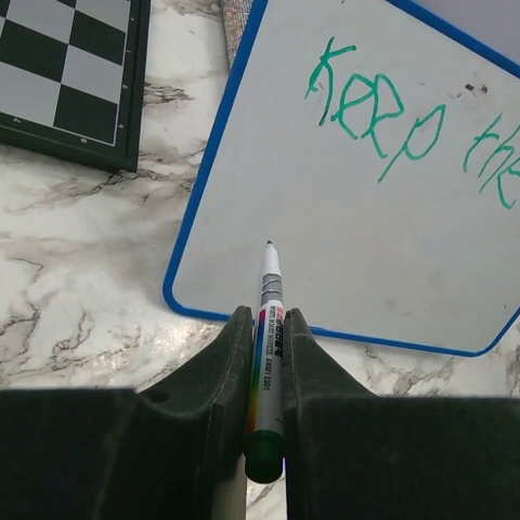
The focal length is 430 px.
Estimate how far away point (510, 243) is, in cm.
31.8
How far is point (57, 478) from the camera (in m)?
0.031
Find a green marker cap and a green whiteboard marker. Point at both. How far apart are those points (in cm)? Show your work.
Green marker cap: pixel (265, 444), depth ≈ 9.0 cm
Green whiteboard marker: pixel (265, 414), depth ≈ 9.6 cm
Gap across the image ≈ 0.4 cm
Depth gap = 9.6 − 9.0 = 0.6 cm
Straight-line distance = √(gap across the image² + depth gap²) = √(0.4² + 0.6²) = 0.7 cm
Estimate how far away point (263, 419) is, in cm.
9.5
